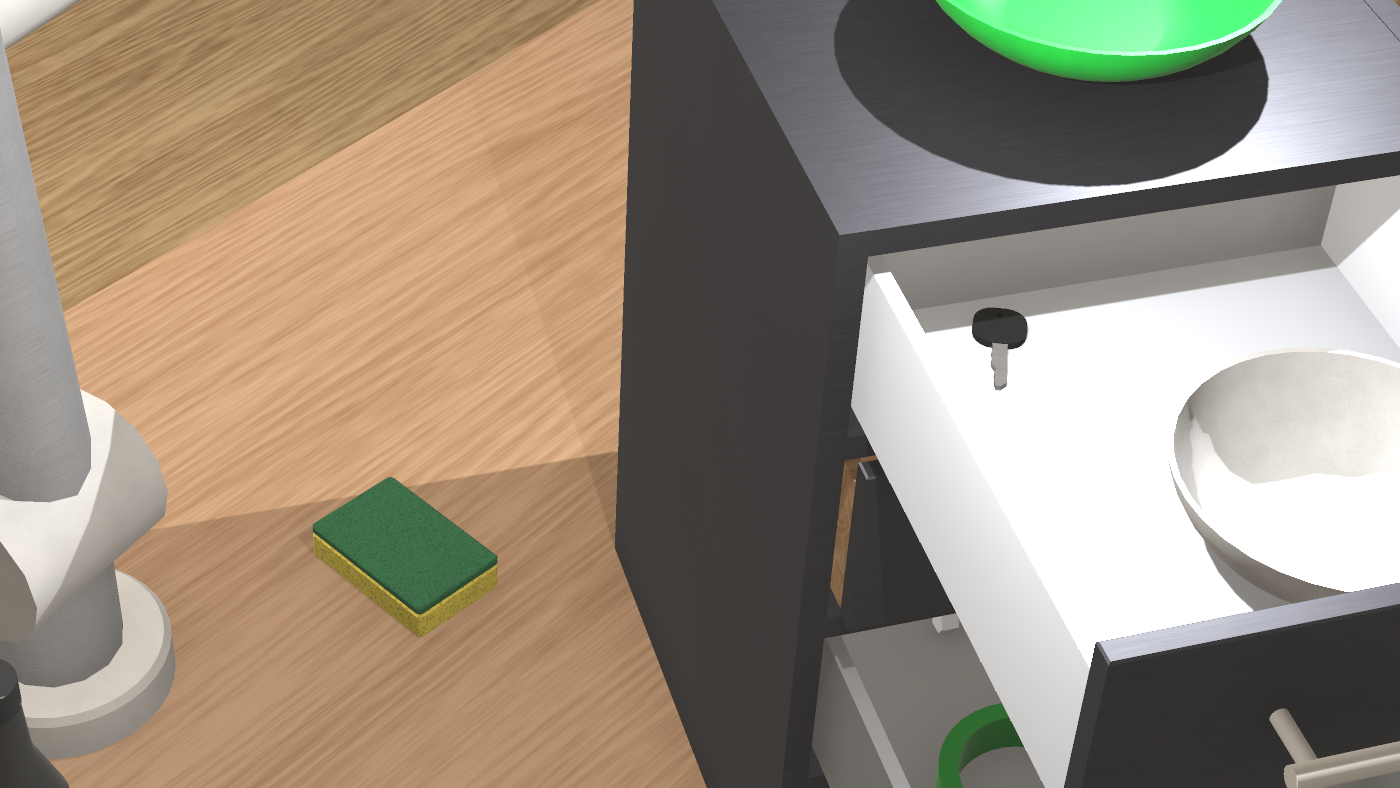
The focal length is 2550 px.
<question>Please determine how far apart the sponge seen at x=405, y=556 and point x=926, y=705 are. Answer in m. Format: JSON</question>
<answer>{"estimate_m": 0.38}</answer>
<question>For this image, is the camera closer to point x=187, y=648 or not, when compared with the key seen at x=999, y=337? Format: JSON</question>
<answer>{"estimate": false}</answer>
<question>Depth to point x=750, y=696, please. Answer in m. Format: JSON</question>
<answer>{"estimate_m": 1.35}</answer>
